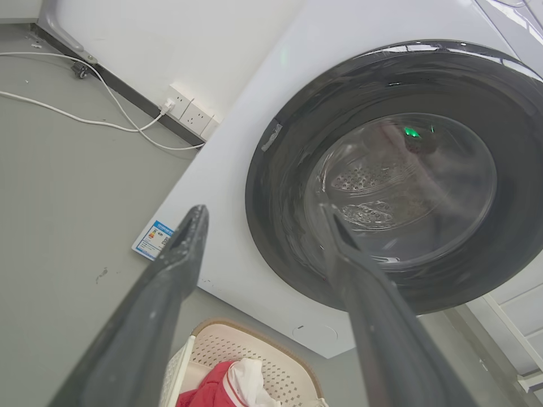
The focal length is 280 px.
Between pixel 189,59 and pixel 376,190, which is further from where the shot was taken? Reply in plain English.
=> Pixel 189,59 is the more distant one.
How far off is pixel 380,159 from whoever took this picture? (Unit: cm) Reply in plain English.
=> It's about 47.3 cm away.
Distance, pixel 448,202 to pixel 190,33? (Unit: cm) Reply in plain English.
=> 90.9 cm or so.
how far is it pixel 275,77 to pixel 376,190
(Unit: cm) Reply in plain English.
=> Roughly 27.6 cm in a straight line.
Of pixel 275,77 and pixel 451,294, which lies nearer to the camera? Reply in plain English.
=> I'd say pixel 275,77.
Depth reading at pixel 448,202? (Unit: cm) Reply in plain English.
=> Close to 48.4 cm.
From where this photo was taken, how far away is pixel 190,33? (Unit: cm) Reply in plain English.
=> It's 89.3 cm away.
